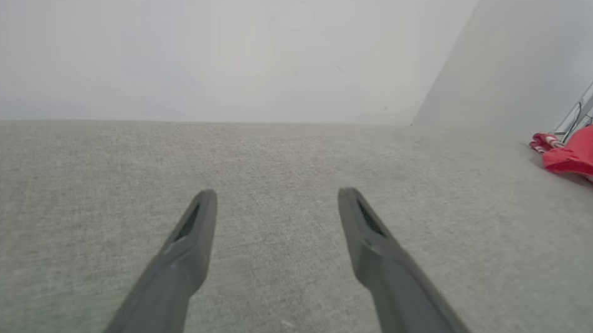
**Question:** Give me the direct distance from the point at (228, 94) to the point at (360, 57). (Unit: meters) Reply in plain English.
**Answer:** The 3D distance between the point at (228, 94) and the point at (360, 57) comes to 0.233 meters.

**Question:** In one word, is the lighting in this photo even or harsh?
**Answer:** Even

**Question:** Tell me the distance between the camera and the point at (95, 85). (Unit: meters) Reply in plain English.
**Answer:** The camera sees the point at (95, 85) at a depth of 0.330 meters.

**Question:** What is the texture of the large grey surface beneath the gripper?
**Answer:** Fine, speckled and fabric-like

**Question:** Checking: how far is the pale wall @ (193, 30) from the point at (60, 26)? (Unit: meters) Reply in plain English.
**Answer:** From the pale wall @ (193, 30) to the point at (60, 26) it is 0.134 meters.

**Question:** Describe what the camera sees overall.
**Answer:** Two dark gripper fingers reach up from the bottom of the view over a mostly empty grey surface. Plain pale walls stand behind it and meet in a corner toward the right. At the far right edge there is a piece of red material with a thin dark cord or wire near it.

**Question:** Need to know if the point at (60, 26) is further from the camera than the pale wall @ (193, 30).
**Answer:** Nope

